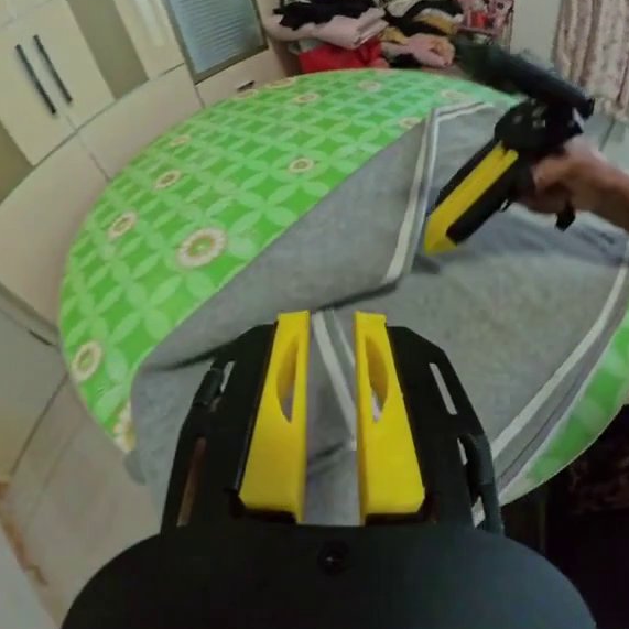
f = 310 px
How far does the surface at [232, 262] lie from the point of view of this shot, in inches? Number only. 15.7
Depth ordering question: the surface at [197, 67] in front of the surface at [107, 293] relative to the camera? Return a boolean. false
Which is the closer of the two, the surface at [115, 388] or the surface at [398, 63]? surface at [115, 388]
Measure the straight-line distance from the surface at [115, 388] to the surface at [232, 262]. (in inches) Number only. 8.6
Can you tell how far the surface at [454, 123] is from the camera, in inches? Number only. 20.2
quick q: the surface at [52, 271] under 75 inches from the cam? Return a boolean. true
If you stretched a string from the surface at [398, 63] straight to the surface at [454, 123], how long would it be, in inches? Number only. 49.5
